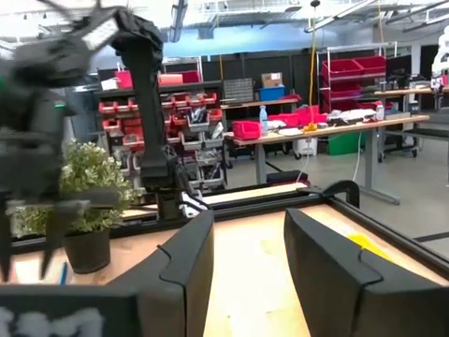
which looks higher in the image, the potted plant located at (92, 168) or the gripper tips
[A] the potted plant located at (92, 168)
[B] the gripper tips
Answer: A
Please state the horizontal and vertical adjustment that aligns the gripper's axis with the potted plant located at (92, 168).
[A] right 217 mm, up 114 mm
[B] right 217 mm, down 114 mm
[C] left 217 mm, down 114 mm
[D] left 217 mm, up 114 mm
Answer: C
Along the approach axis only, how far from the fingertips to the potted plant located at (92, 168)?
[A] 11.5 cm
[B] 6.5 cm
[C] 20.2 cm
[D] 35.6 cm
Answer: D
